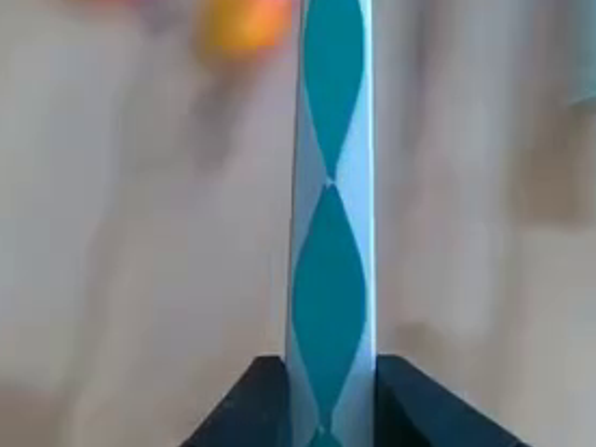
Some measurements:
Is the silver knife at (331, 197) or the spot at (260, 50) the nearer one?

The silver knife at (331, 197).

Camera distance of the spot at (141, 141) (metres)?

0.236 metres.

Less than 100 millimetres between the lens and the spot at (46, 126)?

No.

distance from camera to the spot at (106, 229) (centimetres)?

22.4 centimetres.

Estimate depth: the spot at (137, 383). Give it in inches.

8.4 inches.

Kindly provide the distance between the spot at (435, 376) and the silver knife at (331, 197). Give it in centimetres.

16.0 centimetres.

